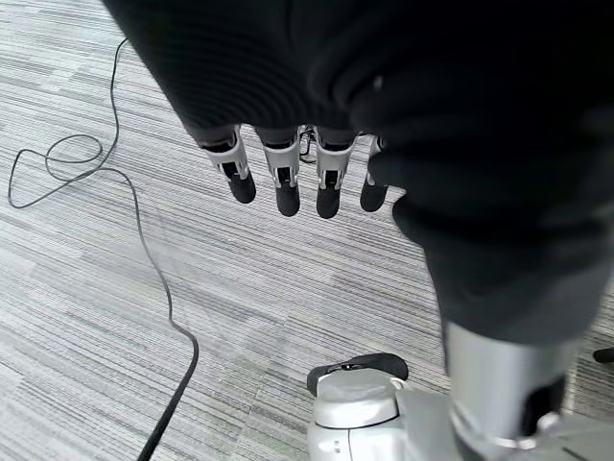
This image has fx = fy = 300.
If you measured from the camera, would pixel (164, 385) or pixel (148, 35) be closer?
Pixel (148, 35).
Taking depth into account, what's the distance between pixel (145, 128) and pixel (278, 216)? No need to be exact.
456 mm.
Estimate how far from the lens pixel (594, 287) is. No need to be exact.
61 mm.
